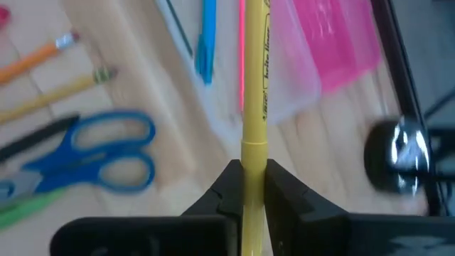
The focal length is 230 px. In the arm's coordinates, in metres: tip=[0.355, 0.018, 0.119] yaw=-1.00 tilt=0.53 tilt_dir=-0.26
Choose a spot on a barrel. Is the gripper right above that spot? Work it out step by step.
Barrel: at (254, 153)
Going straight down, the gripper lands at: (184, 146)
Error right in the picture ≈ -0.007 m (measured in the arm's xy plane; from this camera angle, the point appears right of the landing spot)
Error up in the picture ≈ 0.009 m (measured in the arm's xy plane; from this camera angle, the point appears below the landing spot)
Picture right, in the arm's axes = (cos(yaw), sin(yaw)) = (cos(-1.00), sin(-1.00)) = (0.540, -0.841)
Picture up, in the arm's axes = (-sin(yaw), cos(yaw)) = (0.841, 0.540)
Move = error right · picture right + error up · picture up = -0.007 · (0.540, -0.841) + 0.009 · (0.841, 0.540) = (0.004, 0.011) m
Target = tip + move = (0.355, 0.018) + (0.004, 0.011) = (0.359, 0.029) m
Length of the move = √(0.004² + 0.011²) = 0.012 m
Lined up (within 0.02 m)? 0.012 < 0.02, so yes
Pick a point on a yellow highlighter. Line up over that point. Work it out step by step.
Yellow highlighter: at (254, 84)
Going straight down, the gripper lands at: (184, 146)
Error right in the picture ≈ -0.009 m (measured in the arm's xy plane; from this camera angle, the point appears right of the landing spot)
Error up in the picture ≈ 0.036 m
Picture right, in the arm's axes = (cos(yaw), sin(yaw)) = (cos(-1.00), sin(-1.00)) = (0.540, -0.841)
Picture up, in the arm's axes = (-sin(yaw), cos(yaw)) = (0.841, 0.540)
Move = error right · picture right + error up · picture up = -0.009 · (0.540, -0.841) + 0.036 · (0.841, 0.540) = (0.025, 0.027) m
Target = tip + move = (0.355, 0.018) + (0.025, 0.027) = (0.380, 0.045) m
Length of the move = √(0.025² + 0.027²) = 0.037 m
Lined up before moving (within 0.02 m)? 0.037 ≥ 0.02, so no
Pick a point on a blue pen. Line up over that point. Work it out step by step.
Blue pen: at (206, 43)
Going straight down, the gripper lands at: (184, 146)
Error right in the picture ≈ 0.019 m
Error up in the picture ≈ 0.103 m
Picture right, in the arm's axes = (cos(yaw), sin(yaw)) = (cos(-1.00), sin(-1.00)) = (0.540, -0.841)
Picture up, in the arm's axes = (-sin(yaw), cos(yaw)) = (0.841, 0.540)
Move = error right · picture right + error up · picture up = 0.019 · (0.540, -0.841) + 0.103 · (0.841, 0.540) = (0.097, 0.040) m
Target = tip + move = (0.355, 0.018) + (0.097, 0.040) = (0.452, 0.058) m
Length of the move = √(0.097² + 0.040²) = 0.105 m
Lined up before moving (within 0.02 m)? 0.105 ≥ 0.02, so no
